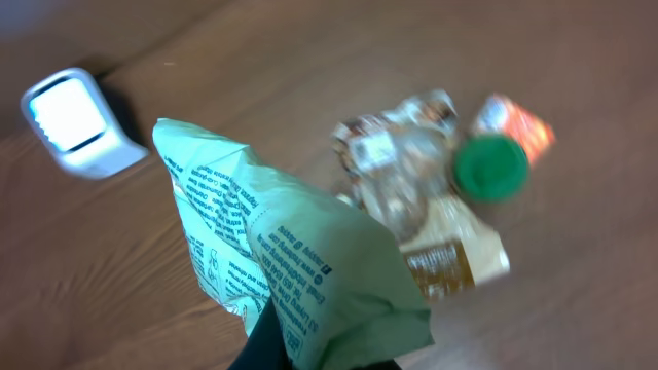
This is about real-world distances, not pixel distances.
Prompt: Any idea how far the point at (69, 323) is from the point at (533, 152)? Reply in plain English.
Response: roughly 65.8 cm

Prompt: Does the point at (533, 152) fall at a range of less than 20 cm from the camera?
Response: Nope.

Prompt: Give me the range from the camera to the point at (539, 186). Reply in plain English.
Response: Its depth is about 38.2 cm.

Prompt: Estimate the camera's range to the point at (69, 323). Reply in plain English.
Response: Maybe 48.1 cm.

